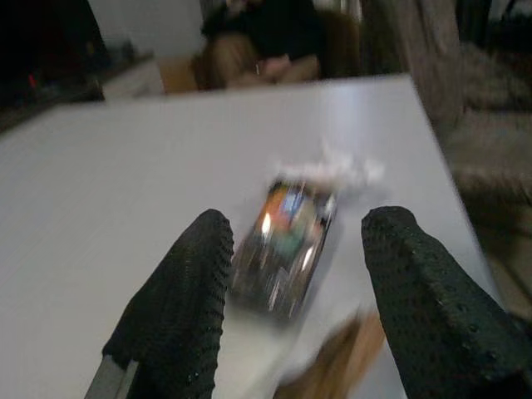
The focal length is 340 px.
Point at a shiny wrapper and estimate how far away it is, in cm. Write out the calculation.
Pixel: (287, 248)
Opposite edges: (248, 234), (318, 259)
Size in the image = sqrt((318 - 248)^2 + (259 - 234)^2) = 74 px
Physical size: about 5.1 cm
Depth = focal length * physical size / size in the image = 340 * 5.1 / 74 = 23.4 cm
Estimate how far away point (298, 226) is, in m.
0.242
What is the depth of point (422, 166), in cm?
32.8
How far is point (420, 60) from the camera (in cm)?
80.3
